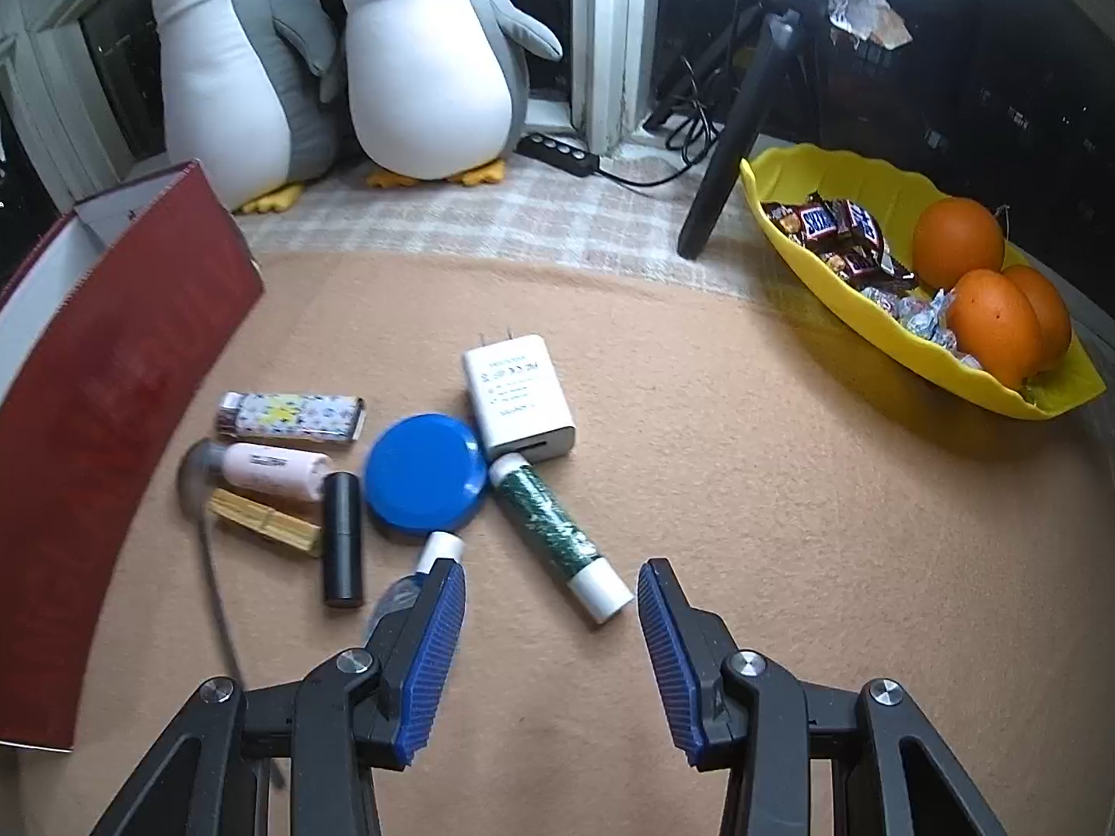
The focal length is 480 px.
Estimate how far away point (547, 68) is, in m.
0.30
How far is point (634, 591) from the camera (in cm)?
16.7
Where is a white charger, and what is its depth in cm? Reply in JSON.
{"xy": [519, 396], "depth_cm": 18.1}
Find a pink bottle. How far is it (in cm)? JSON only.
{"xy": [275, 470], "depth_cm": 17.1}
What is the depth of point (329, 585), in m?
0.15
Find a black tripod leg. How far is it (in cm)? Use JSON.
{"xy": [734, 139], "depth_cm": 20.3}
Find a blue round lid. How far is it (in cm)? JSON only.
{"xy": [427, 472], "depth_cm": 17.6}
